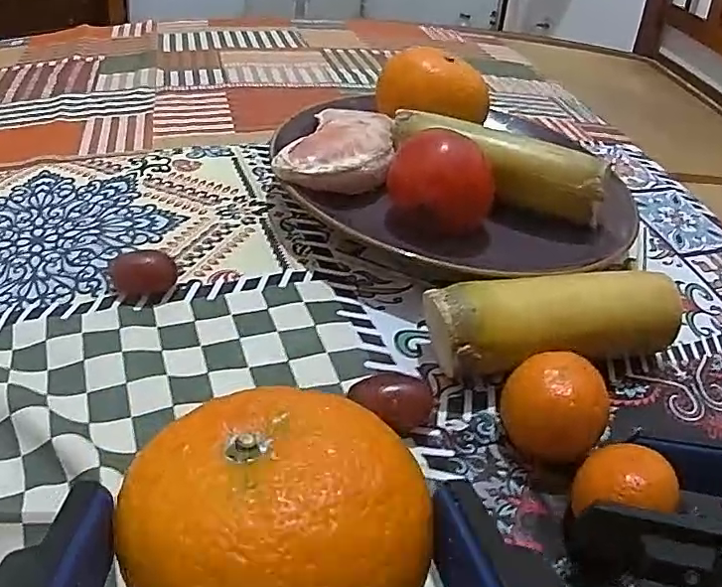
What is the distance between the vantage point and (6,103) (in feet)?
2.696

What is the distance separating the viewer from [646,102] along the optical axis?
1.227m

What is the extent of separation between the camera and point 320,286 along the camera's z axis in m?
0.257

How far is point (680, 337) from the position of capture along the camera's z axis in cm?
26.5

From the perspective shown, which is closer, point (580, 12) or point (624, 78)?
point (624, 78)

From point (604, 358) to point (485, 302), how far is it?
0.191 ft

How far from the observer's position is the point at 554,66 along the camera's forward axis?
129.3 cm

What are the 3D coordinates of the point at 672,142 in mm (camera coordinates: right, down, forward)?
(615, -298, 1059)

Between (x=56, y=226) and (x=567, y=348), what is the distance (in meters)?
0.239

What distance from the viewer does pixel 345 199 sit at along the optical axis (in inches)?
11.39

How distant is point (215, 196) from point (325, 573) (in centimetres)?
24.9

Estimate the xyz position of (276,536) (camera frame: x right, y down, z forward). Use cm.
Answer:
(-1.3, 3.9, 9.1)

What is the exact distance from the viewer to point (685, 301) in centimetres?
29.1

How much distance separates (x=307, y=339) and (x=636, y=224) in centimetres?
17.6

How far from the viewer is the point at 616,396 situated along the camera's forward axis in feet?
0.741

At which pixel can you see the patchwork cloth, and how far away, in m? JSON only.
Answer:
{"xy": [37, 379], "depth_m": 0.198}

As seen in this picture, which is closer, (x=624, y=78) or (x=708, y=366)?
(x=708, y=366)

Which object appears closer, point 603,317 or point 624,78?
point 603,317
